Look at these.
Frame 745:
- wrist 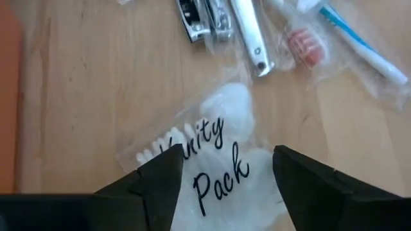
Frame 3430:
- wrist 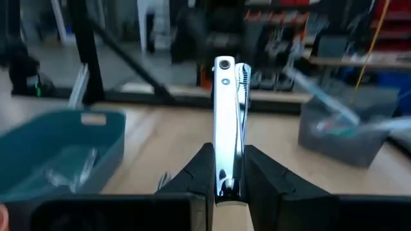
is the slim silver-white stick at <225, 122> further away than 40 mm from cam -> Yes.
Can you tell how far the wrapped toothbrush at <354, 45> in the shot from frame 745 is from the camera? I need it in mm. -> 149
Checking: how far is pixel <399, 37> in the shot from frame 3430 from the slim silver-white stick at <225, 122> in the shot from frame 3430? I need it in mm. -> 4675
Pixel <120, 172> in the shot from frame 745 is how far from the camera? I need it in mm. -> 132
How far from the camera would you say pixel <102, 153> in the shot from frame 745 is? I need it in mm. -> 134
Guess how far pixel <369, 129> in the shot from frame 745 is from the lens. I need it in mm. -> 145
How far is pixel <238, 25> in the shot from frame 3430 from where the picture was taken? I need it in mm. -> 254
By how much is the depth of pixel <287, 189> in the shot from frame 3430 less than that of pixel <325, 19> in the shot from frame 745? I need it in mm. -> 93
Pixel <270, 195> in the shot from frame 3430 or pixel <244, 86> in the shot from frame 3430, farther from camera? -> pixel <244, 86> in the shot from frame 3430
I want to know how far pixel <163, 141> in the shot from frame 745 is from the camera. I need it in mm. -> 137
